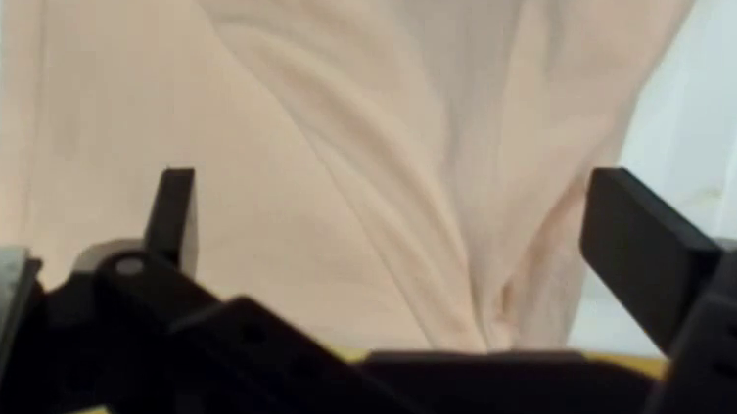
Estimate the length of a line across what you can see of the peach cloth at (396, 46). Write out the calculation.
Physical size ≈ 25.1 cm
Endpoints: (2, 16), (653, 66)
Size in the image = √((653 - 2)² + (66 - 16)²) = 653 px
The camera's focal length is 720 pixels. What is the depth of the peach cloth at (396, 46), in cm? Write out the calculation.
Distance = focal length × physical size / size in the image = 720 × 25.1 / 653 = 27.7 cm
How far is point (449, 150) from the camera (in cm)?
28.5
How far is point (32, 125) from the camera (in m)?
0.295
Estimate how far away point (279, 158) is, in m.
0.291
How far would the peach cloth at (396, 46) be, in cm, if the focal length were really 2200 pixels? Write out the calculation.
Distance = focal length × physical size / size in the image = 2200 × 25.1 / 653 = 84.6 cm
